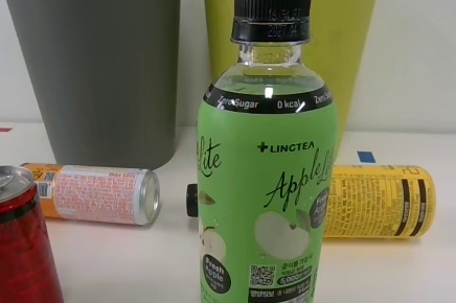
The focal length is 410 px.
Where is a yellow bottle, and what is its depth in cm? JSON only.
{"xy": [372, 200], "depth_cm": 33.1}
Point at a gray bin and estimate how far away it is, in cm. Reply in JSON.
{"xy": [94, 53], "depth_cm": 40.4}
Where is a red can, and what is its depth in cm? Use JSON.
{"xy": [2, 250], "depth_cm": 23.6}
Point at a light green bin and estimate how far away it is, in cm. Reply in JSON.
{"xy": [340, 28], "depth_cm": 40.4}
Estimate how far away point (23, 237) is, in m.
0.241
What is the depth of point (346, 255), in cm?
34.8
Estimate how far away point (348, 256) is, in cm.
34.7
